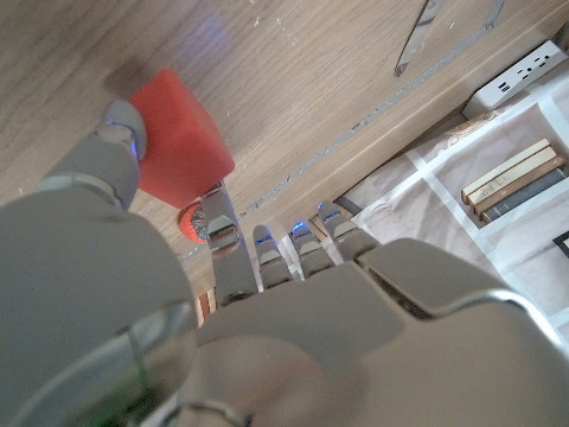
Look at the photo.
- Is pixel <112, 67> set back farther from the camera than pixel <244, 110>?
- no
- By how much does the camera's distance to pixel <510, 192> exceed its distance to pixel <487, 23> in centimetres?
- ~16.5 cm
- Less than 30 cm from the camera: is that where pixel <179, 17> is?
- yes
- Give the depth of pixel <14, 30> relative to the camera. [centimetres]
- ~10.8 cm
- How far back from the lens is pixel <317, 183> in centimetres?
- ~45.6 cm
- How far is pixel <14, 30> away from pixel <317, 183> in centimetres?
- ~38.7 cm
